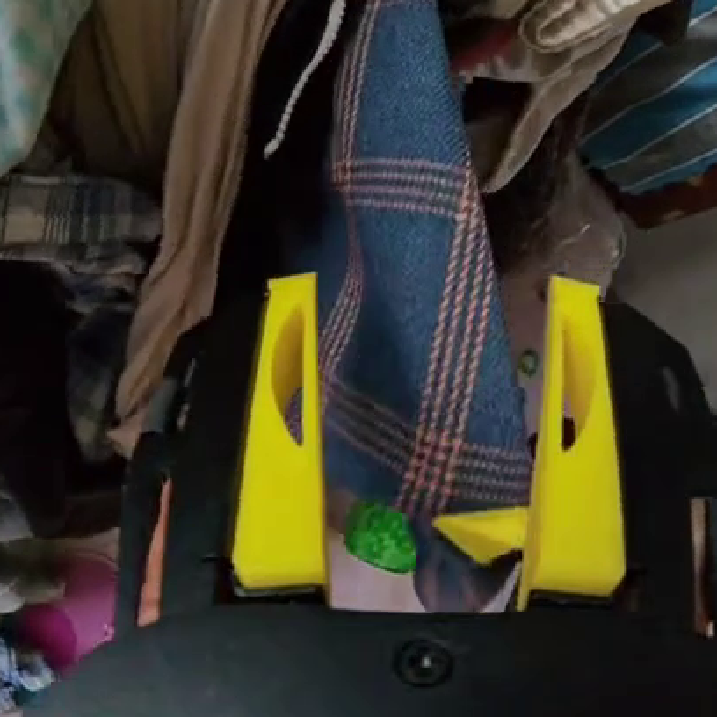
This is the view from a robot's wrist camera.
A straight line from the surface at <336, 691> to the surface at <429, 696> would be one centimetre long.
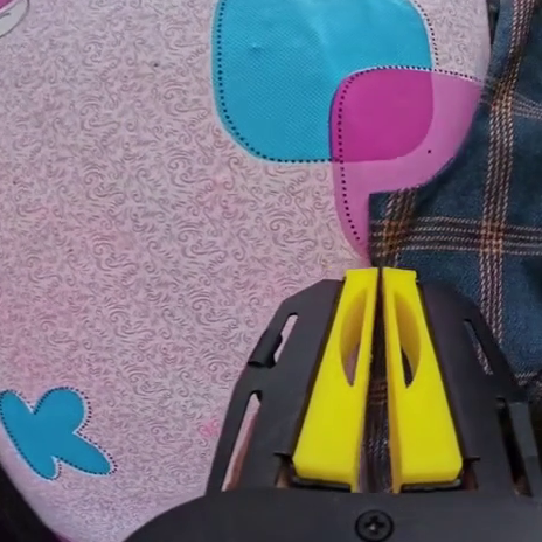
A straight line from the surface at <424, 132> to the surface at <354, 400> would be fourteen centimetres long.
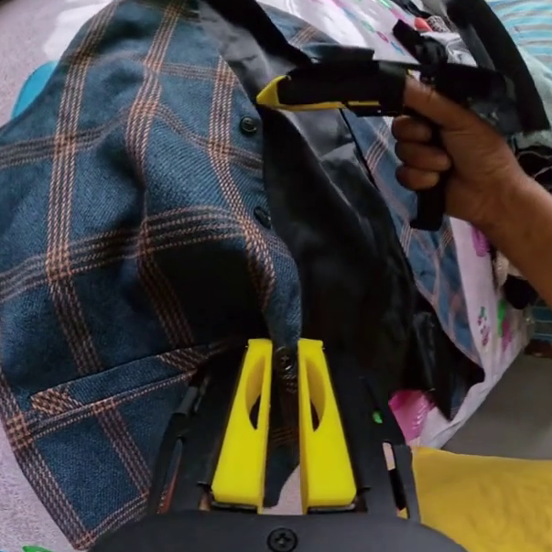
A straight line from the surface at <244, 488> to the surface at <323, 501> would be two centimetres long.
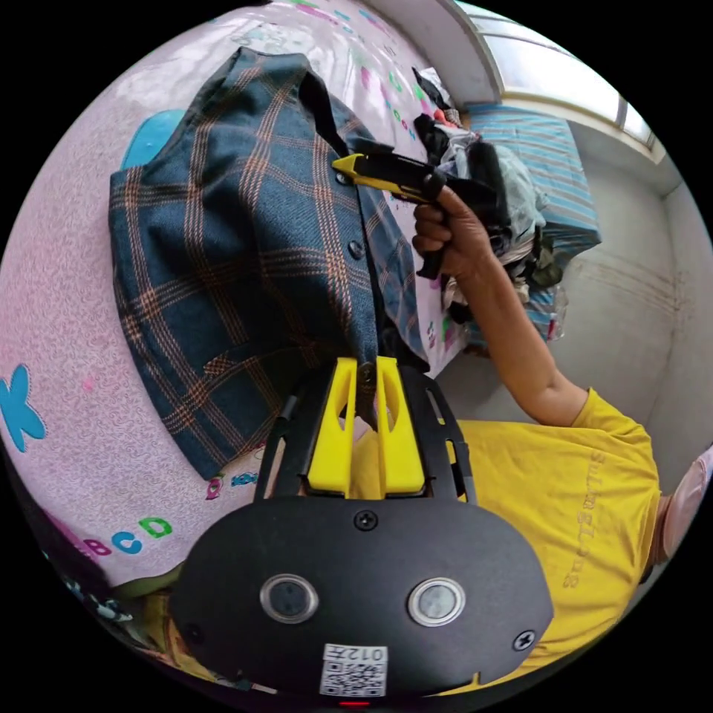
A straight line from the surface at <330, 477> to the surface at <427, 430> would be four centimetres long.
